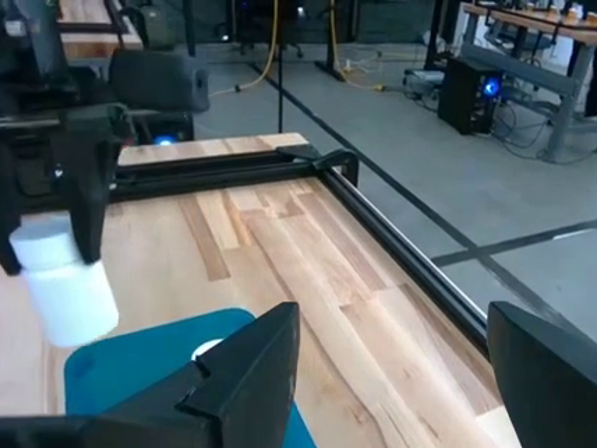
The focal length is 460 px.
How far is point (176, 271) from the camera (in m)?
0.48
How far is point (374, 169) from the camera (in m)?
2.92
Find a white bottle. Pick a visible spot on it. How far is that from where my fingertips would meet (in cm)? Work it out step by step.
Where the fingertips would meet: pixel (405, 326), depth: about 10.9 cm
White bottle: pixel (67, 284), depth: about 24.9 cm
Ahead = object depth - fingertip depth = 24.9 - 10.9 = 14.0 cm
Right of the fingertips: about -17.3 cm
Down from the fingertips: about 0.1 cm
Total distance = sqrt(ahead^2 + right^2 + down^2) = sqrt(14.0^2 + (-17.3)^2 + 0.1^2) = 22.3 cm
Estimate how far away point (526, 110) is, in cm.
382.0
